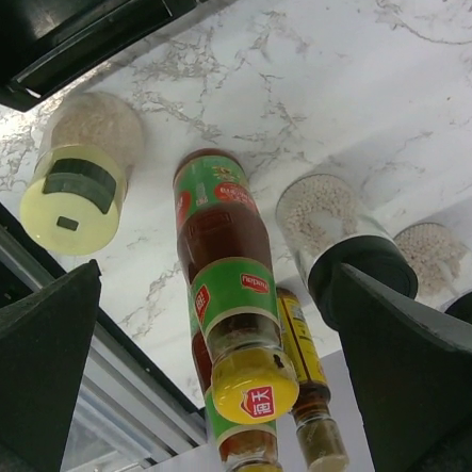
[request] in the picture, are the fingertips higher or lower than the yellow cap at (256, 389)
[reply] higher
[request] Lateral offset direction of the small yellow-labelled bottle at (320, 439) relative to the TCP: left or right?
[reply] right
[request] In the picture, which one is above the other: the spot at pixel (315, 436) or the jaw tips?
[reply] the jaw tips
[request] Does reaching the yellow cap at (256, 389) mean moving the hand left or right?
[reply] right
